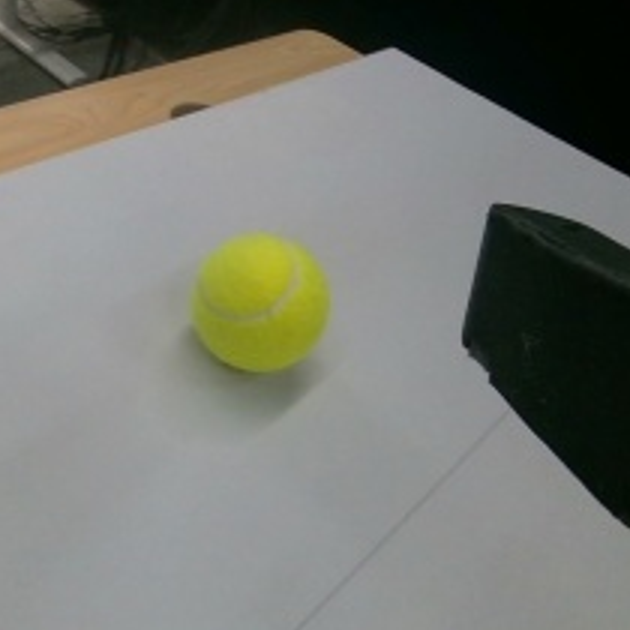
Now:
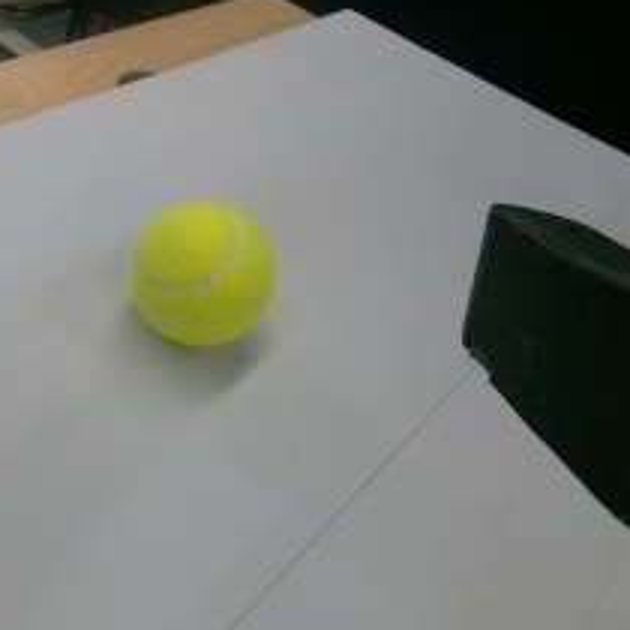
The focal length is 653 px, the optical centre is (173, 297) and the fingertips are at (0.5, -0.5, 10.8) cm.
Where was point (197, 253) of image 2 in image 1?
[259, 284]
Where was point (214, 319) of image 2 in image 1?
[272, 347]
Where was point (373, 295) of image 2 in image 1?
[420, 328]
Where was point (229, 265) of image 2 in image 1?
[289, 296]
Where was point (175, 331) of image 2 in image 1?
[232, 357]
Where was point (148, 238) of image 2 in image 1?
[212, 268]
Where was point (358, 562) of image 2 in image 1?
[405, 585]
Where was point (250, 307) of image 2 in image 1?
[306, 337]
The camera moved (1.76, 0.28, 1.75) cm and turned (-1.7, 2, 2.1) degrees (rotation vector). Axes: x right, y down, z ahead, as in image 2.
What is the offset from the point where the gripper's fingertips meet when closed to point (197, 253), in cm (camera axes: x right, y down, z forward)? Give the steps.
Match in image 1: (259, 284)
Lens distortion: small
Without the rotation = (259, 284) rotated by (1.7, -2, -2.1) degrees = (235, 262)
Shift in x = 235 - 197 = 38 px
Pixels from centre = 235 - 173 = 62 px
Depth = (focal length * move right - pixels from centre * move ahead) / shift = (653 * 1.76 - 62 * 1.75) / 38 = (1149.28 - 108.5) / 38 = 1040.78 / 38 = 27.4 cm
Right of the camera = (x - centre x) * depth / focal length = (197 - 173) * 27.4 / 653 = 1.0 cm
Down from the camera = (y - centre y) * depth / focal length = (253 - 297) * 27.4 / 653 = -1.8 cm
Offset = (right, down, depth) - fingertips = (1.0, -1.8, 27.4) - (0.5, -0.5, 10.8) = (0.5, -1.3, 16.6) cm
Is that point where the fingertips would close? no
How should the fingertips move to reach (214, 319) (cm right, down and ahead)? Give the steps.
Match in image 1: (272, 347)
Lens distortion: small
Without the rotation = (272, 347) rotated by (1.7, -2, -2.1) degrees = (250, 324)
Shift in x = 250 - 214 = 36 px
Pixels from centre = 250 - 173 = 77 px
Depth = (focal length * move right - pixels from centre * move ahead) / shift = (653 * 1.76 - 77 * 1.75) / 36 = (1149.28 - 134.75) / 36 = 1014.53 / 36 = 28.2 cm
Right of the camera = (x - centre x) * depth / focal length = (214 - 173) * 28.2 / 653 = 1.8 cm
Down from the camera = (y - centre y) * depth / focal length = (319 - 297) * 28.2 / 653 = 1.0 cm
Offset = (right, down, depth) - fingertips = (1.8, 1.0, 28.2) - (0.5, -0.5, 10.8) = (1.3, 1.5, 17.4) cm
Is that point where the fingertips would close? no
